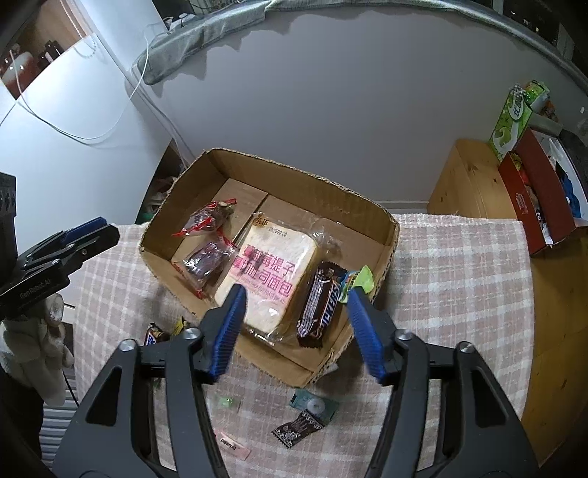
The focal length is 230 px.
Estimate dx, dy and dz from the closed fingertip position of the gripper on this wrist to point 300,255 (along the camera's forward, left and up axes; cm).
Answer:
(7.9, -0.4, 1.5)

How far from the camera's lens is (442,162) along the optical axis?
668 mm

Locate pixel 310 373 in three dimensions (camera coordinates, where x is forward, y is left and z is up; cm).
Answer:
(19.0, -1.5, -13.7)

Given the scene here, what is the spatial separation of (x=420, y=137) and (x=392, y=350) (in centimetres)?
72.5

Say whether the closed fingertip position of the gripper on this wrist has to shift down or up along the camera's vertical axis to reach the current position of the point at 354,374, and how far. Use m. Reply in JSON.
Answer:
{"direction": "down", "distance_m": 0.106}

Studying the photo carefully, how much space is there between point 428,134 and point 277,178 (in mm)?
597

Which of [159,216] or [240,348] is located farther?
[159,216]

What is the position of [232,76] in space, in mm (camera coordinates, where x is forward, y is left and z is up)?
(476, 164, 409)

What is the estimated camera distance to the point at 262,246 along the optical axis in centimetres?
22.4

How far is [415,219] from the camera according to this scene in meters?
0.24

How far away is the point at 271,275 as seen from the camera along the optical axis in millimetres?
208

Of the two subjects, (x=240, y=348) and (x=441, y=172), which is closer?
(x=240, y=348)

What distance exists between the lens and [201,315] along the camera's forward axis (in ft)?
0.63

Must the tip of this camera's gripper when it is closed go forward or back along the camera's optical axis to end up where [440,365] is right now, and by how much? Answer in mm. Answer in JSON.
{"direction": "back", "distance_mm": 69}

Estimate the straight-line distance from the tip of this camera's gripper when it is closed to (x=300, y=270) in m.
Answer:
0.07

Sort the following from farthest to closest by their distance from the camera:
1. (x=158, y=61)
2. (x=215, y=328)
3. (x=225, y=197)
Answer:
(x=158, y=61) → (x=225, y=197) → (x=215, y=328)

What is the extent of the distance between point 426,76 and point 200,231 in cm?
61.0

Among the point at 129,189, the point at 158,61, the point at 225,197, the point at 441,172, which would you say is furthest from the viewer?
the point at 441,172

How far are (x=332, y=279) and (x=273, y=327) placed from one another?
68 millimetres

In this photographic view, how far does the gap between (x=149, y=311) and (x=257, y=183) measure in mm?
244

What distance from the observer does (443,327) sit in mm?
185

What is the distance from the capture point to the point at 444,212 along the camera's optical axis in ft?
2.36

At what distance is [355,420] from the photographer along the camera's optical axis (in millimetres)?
165

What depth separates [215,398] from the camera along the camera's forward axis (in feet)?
0.66

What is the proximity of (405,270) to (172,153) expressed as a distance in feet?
2.74

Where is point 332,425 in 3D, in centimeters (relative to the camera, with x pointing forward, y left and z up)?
(16.7, -3.8, -19.9)

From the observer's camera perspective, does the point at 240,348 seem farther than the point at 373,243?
No
